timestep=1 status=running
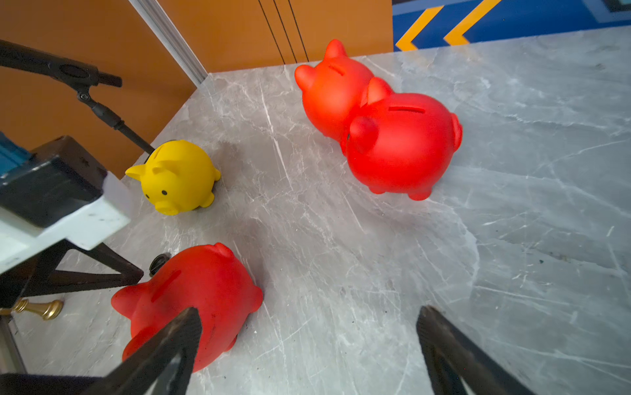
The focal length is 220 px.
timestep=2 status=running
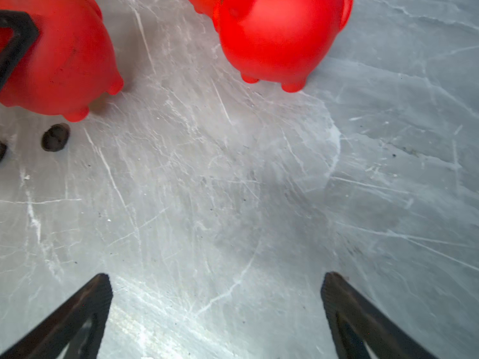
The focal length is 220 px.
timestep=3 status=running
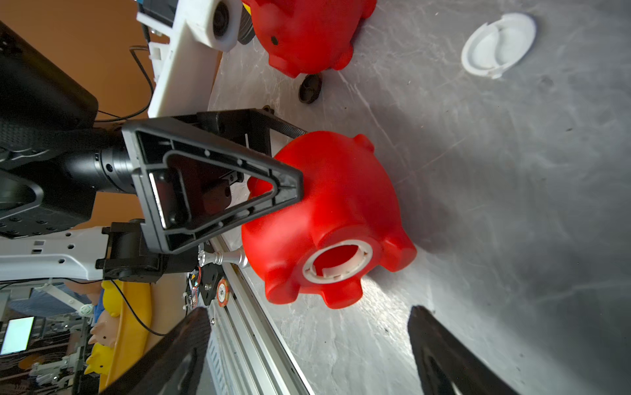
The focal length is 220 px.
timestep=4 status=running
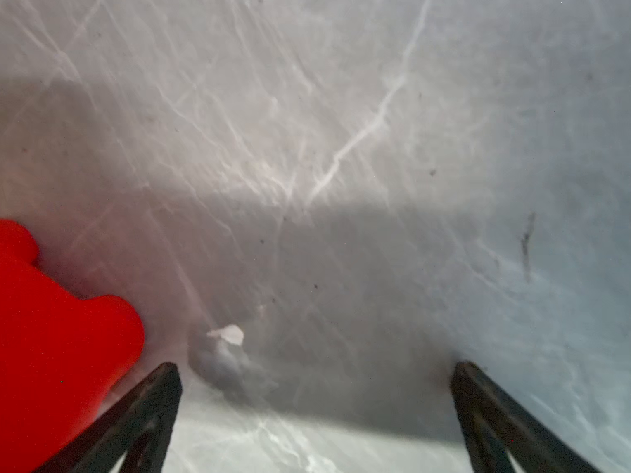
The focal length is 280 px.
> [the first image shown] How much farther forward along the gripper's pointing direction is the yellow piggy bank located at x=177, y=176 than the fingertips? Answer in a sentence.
The yellow piggy bank located at x=177, y=176 is 23.9 cm ahead.
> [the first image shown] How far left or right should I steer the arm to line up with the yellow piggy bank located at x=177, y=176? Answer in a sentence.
I'd say 19.6 cm left.
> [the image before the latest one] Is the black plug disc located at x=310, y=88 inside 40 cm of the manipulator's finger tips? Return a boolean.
true
